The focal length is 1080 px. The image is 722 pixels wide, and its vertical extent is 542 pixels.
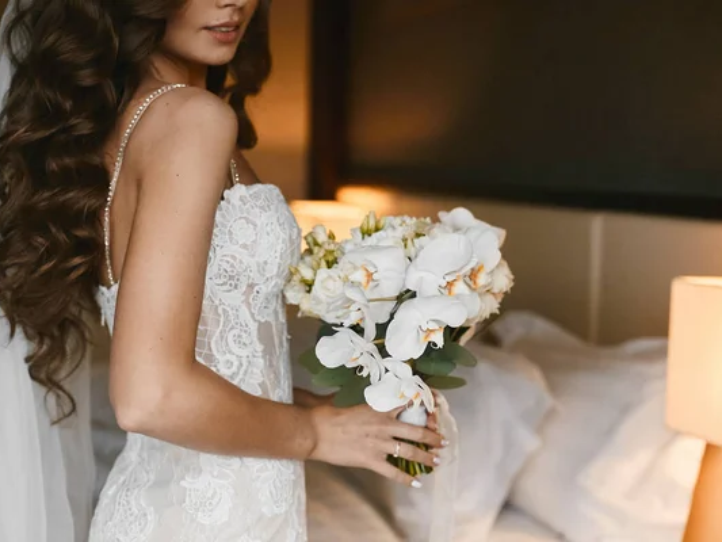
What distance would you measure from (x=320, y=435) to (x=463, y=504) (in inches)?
31.3

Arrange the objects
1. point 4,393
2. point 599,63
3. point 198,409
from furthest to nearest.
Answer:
1. point 599,63
2. point 4,393
3. point 198,409

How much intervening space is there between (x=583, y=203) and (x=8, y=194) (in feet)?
6.17

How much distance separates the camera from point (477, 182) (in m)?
3.54

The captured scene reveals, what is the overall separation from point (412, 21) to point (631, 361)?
169 centimetres

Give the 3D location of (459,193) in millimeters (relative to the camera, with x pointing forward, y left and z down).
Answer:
(3584, -327, -258)

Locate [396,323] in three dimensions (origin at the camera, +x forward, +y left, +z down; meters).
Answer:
(1.66, -0.05, 0.08)

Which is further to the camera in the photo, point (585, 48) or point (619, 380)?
point (585, 48)

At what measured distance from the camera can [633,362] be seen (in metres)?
2.58

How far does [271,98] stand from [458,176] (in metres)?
1.02

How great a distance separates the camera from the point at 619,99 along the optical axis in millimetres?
3062

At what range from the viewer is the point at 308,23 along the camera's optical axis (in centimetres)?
414

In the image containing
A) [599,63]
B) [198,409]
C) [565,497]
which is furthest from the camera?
[599,63]

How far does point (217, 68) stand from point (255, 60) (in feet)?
0.49

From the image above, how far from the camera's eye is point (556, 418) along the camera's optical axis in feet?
8.48

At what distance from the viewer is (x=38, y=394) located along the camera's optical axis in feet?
6.52

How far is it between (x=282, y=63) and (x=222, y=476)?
2774mm

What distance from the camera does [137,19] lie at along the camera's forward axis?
1.69 m

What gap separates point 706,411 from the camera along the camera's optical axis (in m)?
2.11

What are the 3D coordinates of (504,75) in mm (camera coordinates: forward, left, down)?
(3435, -455, -621)

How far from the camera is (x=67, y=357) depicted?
1922 millimetres

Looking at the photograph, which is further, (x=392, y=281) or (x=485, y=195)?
(x=485, y=195)

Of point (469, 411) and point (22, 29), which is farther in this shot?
point (469, 411)
